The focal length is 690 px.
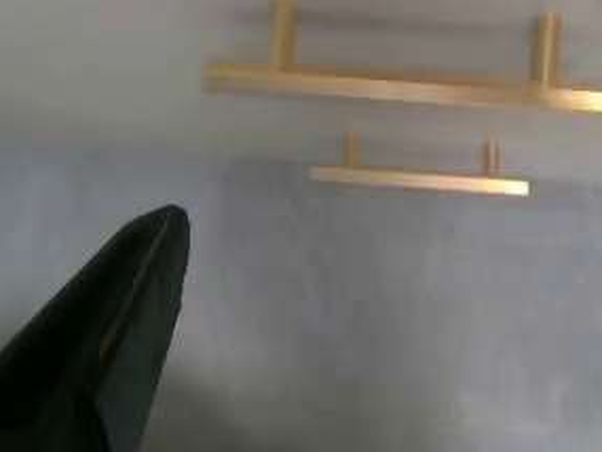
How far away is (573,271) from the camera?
2.040 ft

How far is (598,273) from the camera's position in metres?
0.617

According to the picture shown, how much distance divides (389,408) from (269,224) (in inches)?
8.44

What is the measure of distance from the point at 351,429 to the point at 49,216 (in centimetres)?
37.7

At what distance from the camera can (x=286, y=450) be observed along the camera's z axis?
2.176 feet

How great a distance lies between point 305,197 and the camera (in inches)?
27.08

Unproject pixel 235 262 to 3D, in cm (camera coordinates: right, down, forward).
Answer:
(-6.2, 3.7, 69.5)

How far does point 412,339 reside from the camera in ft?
2.126

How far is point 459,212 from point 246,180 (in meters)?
0.215

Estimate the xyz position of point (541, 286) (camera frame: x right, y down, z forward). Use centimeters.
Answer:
(22.9, 5.7, 62.7)

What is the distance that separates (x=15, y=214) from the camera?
29.69 inches

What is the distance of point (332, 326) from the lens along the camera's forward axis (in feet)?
2.187

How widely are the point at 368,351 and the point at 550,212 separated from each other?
0.220 metres

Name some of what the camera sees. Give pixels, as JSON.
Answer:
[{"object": "bottom handle", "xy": [419, 180]}]

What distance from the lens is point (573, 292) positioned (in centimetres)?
62.0
